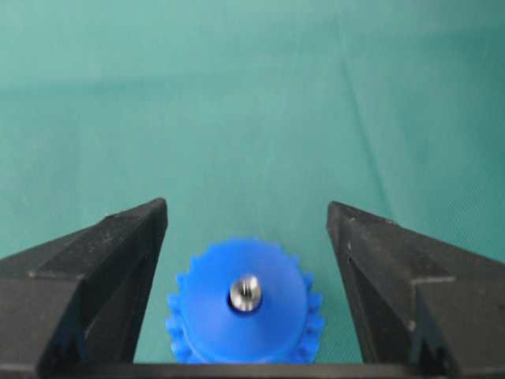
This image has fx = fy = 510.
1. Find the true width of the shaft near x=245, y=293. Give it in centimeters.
1.2 centimeters
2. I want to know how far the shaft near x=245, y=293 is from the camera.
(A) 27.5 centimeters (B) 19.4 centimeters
B
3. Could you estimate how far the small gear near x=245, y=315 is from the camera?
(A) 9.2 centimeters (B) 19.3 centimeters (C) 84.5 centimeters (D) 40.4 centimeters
B
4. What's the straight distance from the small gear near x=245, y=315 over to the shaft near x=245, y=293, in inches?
0.3 inches
